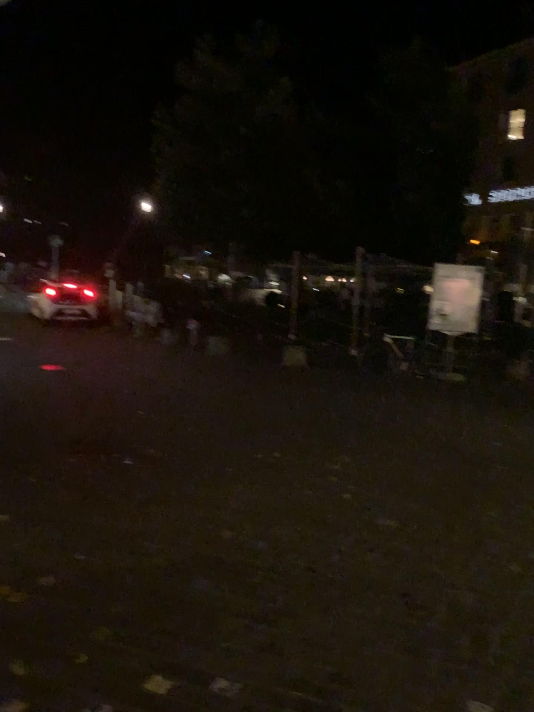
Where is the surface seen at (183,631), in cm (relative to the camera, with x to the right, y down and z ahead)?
(-38, 131, 274)

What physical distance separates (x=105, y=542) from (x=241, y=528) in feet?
2.93

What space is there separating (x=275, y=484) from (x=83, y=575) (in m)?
2.06

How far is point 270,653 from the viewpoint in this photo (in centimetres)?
262

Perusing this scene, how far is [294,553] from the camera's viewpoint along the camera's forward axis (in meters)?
3.64

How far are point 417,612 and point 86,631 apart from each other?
5.30 feet

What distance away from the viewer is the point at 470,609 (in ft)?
10.1

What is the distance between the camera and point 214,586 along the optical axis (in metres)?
3.17

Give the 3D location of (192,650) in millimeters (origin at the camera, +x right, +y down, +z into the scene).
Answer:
(-324, 1325, 2598)

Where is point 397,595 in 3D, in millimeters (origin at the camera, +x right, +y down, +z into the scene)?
(703, 1317, 3164)

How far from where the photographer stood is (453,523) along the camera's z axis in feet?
13.9

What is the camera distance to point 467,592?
10.6 ft

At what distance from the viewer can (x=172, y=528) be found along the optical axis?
3.94 meters

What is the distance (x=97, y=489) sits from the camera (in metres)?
4.62

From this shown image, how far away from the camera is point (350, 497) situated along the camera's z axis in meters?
4.68
